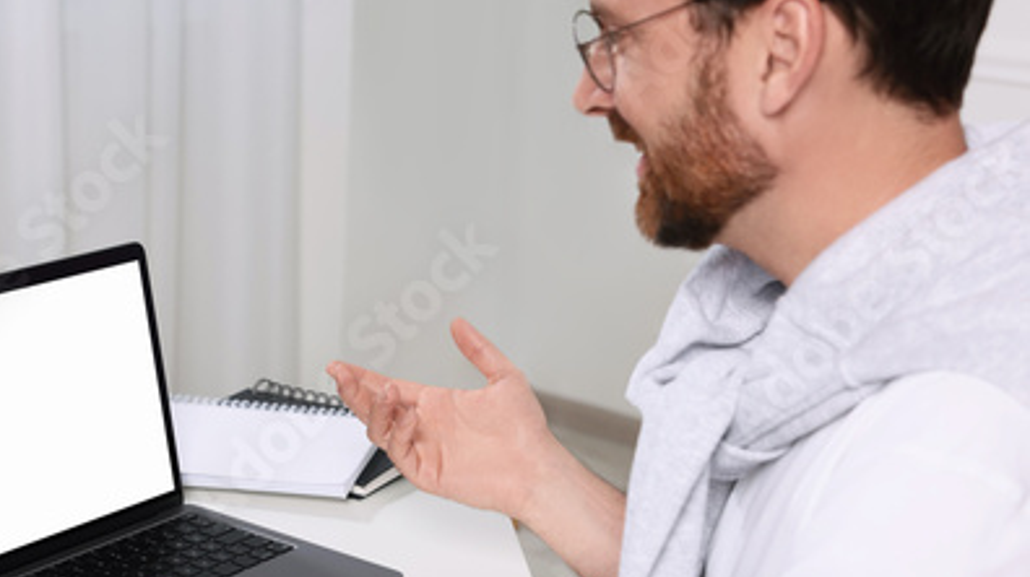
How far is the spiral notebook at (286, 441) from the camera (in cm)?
150.1
